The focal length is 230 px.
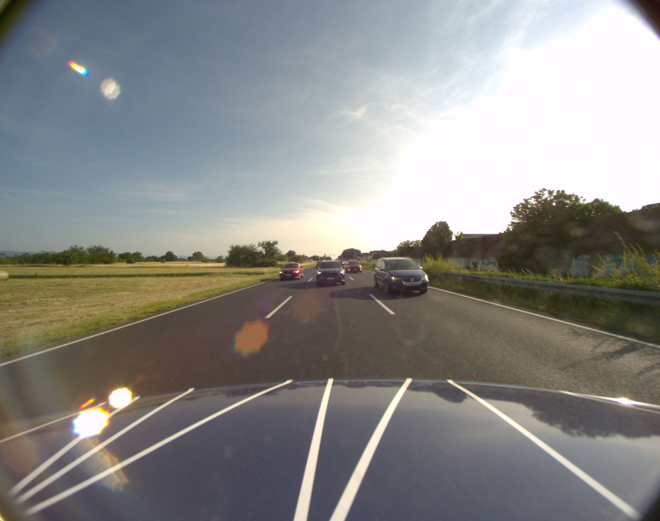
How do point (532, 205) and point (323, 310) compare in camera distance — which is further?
point (532, 205)

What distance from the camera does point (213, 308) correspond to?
8.82 metres

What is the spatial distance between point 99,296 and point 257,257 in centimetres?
5550

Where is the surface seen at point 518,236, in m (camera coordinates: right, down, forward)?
(23.09, -3.32, 28.66)

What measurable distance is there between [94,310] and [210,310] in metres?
8.61

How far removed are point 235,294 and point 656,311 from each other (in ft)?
47.7

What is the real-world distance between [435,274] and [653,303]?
9.69 meters

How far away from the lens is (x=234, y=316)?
7.51m

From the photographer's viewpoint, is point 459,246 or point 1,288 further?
point 459,246

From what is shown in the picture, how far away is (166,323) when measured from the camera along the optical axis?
6828mm

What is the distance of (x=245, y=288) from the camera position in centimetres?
1553

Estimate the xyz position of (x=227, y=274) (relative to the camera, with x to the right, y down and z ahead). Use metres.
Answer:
(-17.01, 1.84, 37.92)

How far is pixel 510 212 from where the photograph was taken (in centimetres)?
3216

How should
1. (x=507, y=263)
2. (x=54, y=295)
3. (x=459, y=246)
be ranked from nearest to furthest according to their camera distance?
(x=54, y=295)
(x=507, y=263)
(x=459, y=246)

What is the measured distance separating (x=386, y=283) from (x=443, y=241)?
5025 cm

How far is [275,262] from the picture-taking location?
231 ft

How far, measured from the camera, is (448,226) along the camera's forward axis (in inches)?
2231

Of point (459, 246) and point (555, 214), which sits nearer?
point (555, 214)

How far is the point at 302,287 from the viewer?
588 inches

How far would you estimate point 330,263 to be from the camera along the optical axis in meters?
16.0

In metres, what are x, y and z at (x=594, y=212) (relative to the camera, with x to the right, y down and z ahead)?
(30.57, -5.92, 26.90)

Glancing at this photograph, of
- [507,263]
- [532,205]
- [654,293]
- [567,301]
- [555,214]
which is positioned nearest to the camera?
[654,293]

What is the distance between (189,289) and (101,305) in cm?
761
